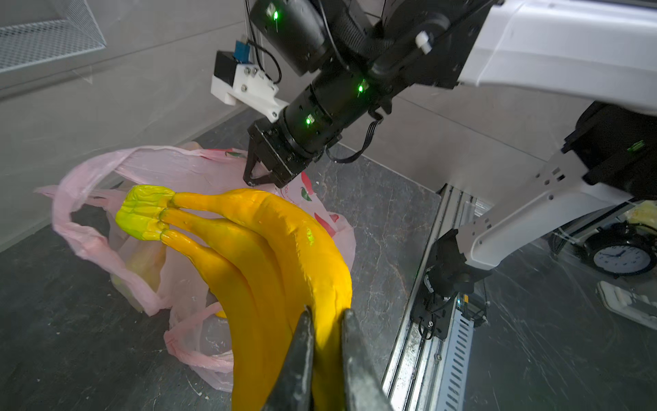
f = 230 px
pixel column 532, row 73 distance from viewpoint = 17.5 cm
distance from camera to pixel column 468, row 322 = 47.1 cm
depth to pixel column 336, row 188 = 64.2 cm
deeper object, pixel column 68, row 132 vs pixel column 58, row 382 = pixel column 68, row 132
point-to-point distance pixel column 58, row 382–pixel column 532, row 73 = 67.0 cm
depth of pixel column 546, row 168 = 26.6 cm
